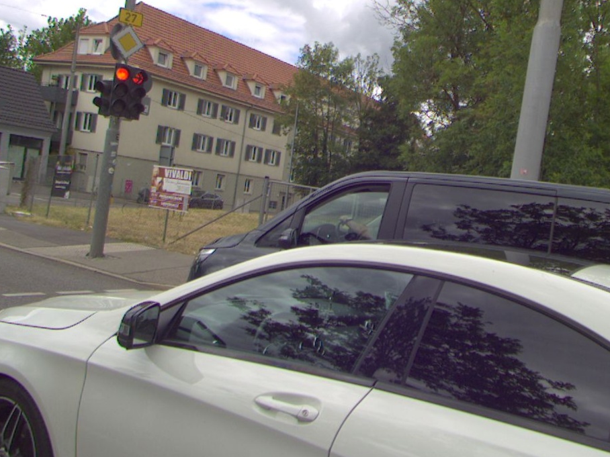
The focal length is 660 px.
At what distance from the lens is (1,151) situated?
43.3m

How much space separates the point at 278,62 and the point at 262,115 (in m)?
10.0

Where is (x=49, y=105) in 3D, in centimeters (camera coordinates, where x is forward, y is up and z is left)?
(5406, 941, 1997)

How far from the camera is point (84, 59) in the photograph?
169ft

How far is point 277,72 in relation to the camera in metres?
68.5

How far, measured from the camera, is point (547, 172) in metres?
10.5

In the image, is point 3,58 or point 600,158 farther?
point 3,58

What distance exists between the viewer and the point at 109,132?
1967 inches

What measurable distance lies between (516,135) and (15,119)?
39.9 meters

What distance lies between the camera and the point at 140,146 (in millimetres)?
51668

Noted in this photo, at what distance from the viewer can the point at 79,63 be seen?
50853 mm

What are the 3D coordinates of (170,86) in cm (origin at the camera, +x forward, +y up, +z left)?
(5302, 1077, 1047)

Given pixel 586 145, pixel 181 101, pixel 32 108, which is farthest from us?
pixel 181 101

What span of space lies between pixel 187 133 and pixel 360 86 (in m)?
15.9

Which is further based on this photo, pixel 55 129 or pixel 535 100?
pixel 55 129

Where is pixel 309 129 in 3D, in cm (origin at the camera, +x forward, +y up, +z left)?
(4296, 618, -33)

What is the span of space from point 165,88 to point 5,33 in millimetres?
12132

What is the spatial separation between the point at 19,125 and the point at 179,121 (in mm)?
13526

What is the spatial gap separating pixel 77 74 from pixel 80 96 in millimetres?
1695

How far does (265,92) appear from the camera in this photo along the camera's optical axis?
63319 millimetres

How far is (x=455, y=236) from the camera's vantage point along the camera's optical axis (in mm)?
2443

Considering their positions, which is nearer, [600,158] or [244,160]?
[600,158]

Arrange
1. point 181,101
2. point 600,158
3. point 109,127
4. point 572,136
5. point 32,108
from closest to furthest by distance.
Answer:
point 600,158 < point 572,136 < point 32,108 < point 109,127 < point 181,101
